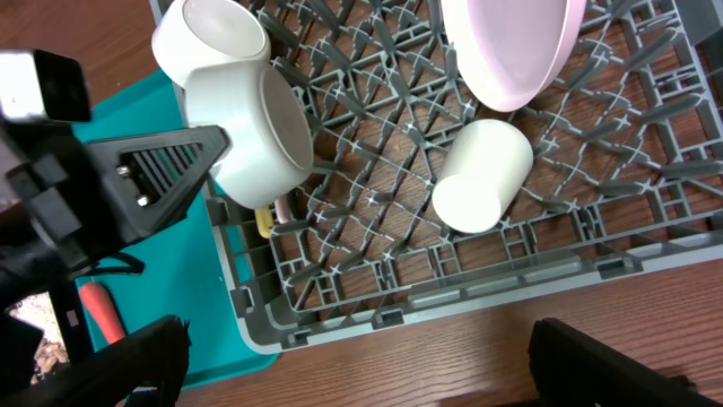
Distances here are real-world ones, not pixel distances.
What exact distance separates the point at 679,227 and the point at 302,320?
0.384 metres

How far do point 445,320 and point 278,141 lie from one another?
27.8 cm

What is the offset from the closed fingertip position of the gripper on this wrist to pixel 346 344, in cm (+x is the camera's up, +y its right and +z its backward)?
(-13.8, -1.4, -34.8)

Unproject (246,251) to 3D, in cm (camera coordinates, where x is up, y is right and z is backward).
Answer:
(-5.4, -12.1, -39.7)

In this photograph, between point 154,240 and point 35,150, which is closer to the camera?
point 35,150

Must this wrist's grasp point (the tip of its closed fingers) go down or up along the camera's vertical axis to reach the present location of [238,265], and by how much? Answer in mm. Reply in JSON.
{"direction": "down", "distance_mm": 35}

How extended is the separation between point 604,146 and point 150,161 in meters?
0.390

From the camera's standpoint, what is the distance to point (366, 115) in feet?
1.373

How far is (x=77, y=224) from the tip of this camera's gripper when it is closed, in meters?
0.193

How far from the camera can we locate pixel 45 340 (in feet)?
1.834

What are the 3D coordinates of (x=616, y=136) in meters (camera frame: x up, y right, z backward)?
(0.063, 0.249, -0.351)

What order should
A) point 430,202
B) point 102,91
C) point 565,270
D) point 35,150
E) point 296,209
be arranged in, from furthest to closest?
point 102,91
point 296,209
point 430,202
point 565,270
point 35,150

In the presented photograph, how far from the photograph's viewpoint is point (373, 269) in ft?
1.363

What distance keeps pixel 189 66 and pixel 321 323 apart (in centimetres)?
28.3

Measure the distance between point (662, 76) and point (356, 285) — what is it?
0.366 metres

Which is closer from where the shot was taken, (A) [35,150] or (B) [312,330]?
(A) [35,150]

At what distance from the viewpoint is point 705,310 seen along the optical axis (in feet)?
1.132

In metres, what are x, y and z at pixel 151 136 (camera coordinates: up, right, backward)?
(0.041, -0.128, -0.227)

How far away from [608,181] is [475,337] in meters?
0.208

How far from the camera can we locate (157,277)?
511 millimetres

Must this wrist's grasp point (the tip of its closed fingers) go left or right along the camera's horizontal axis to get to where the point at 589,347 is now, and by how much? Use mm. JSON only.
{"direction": "right", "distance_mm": 47}

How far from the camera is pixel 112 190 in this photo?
0.224 metres

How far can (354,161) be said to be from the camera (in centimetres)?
42.4

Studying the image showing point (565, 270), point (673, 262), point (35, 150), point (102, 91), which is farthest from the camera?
point (102, 91)

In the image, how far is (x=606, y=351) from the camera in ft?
0.236

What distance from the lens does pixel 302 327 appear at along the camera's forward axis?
38.8 centimetres
